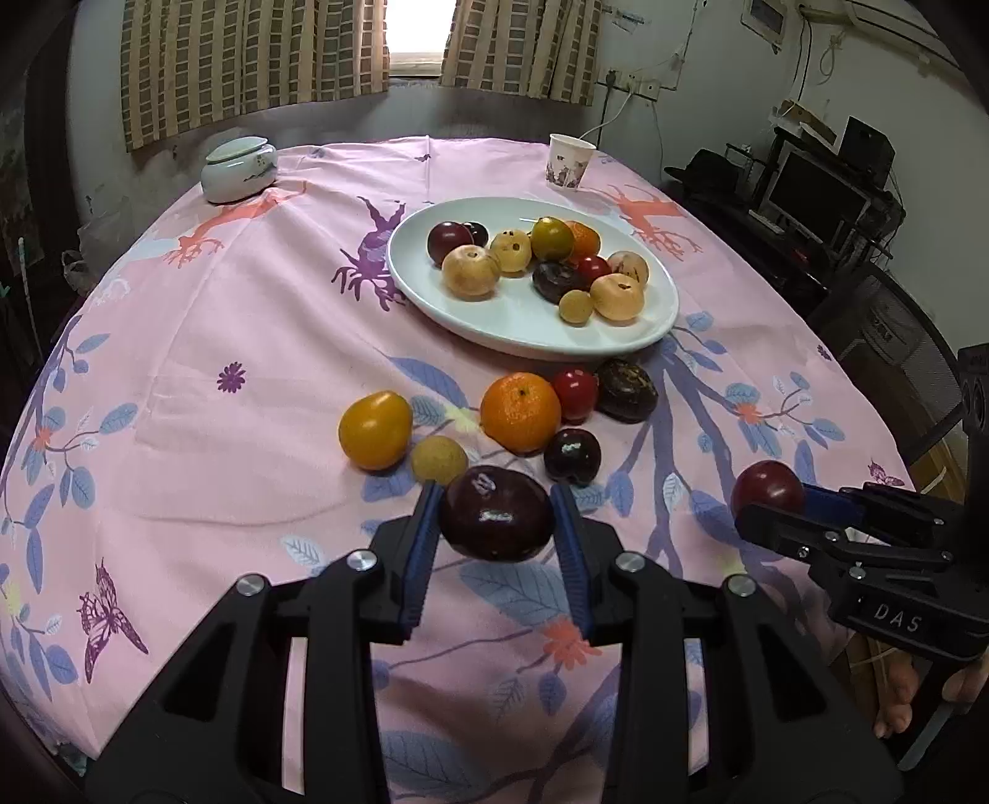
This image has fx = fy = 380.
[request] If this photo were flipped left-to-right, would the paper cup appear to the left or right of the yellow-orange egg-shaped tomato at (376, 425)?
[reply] left
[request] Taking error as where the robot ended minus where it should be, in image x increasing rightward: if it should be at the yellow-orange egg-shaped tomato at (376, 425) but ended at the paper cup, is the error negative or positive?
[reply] positive
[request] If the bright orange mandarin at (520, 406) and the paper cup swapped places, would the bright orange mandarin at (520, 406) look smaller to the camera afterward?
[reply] yes
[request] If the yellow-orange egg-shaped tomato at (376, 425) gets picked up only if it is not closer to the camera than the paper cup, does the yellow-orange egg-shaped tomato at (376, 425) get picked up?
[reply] no
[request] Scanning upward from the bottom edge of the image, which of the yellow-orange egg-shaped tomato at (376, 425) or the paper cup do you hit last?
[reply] the paper cup
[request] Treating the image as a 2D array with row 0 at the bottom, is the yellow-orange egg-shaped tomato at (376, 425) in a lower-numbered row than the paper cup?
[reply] yes
